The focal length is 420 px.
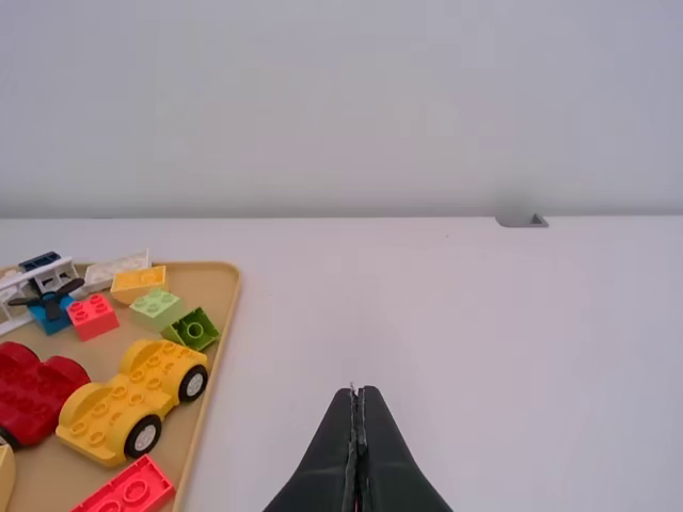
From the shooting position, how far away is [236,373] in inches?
13.34

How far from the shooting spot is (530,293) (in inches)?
17.05

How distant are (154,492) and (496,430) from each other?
0.23 meters

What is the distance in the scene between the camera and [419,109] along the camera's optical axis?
52.4cm

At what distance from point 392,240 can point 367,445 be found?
46.0cm

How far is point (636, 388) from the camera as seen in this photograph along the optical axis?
33.1cm

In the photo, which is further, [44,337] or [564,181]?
[564,181]

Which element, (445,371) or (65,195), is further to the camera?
(65,195)

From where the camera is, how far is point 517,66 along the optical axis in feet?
1.64

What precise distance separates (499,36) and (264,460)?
0.50 m

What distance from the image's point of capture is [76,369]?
1.002 feet

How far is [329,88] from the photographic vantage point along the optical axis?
1.666 ft

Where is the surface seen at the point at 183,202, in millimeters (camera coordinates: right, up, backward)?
(-235, 81, -582)

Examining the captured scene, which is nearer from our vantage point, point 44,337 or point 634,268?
point 44,337

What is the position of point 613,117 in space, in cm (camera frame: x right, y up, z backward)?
(34.0, 18.5, -53.5)

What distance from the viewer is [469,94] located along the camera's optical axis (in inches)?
20.31

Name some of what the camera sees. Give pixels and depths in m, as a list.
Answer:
- yellow car [108, 417]: 0.275 m
- bright red block [131, 490]: 0.247 m

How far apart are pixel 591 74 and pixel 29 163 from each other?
729 mm
